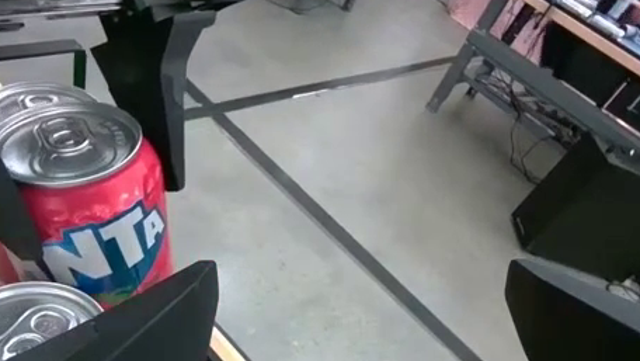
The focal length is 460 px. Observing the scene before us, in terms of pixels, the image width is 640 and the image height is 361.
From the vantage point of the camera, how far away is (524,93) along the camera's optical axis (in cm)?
281.4

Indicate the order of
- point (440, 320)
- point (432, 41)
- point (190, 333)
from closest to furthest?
1. point (190, 333)
2. point (440, 320)
3. point (432, 41)

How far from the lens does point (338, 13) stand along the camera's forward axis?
345.3cm

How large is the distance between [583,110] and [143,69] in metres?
2.453

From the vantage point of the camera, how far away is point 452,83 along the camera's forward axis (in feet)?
8.880

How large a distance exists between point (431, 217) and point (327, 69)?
3.761 feet

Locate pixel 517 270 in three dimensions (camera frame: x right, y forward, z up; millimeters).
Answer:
(45, 102, -20)

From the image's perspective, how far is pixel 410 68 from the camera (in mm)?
3238

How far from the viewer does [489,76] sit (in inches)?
113.96

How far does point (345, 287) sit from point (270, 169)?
594 mm

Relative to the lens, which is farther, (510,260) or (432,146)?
(432,146)

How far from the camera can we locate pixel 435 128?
105.84 inches

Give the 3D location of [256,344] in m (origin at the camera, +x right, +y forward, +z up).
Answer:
(-0.180, 1.270, -0.463)

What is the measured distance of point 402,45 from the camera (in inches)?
135.30

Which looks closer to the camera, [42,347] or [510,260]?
[42,347]

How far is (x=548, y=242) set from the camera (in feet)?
6.742

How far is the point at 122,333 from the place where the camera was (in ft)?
0.224

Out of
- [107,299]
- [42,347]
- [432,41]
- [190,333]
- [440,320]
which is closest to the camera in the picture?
[42,347]

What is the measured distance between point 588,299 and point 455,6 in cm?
464.3

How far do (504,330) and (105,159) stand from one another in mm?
1767

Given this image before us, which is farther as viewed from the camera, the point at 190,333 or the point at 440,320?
the point at 440,320

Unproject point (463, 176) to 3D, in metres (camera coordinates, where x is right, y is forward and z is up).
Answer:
(0.761, 2.404, 0.021)

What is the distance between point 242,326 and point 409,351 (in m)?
0.545
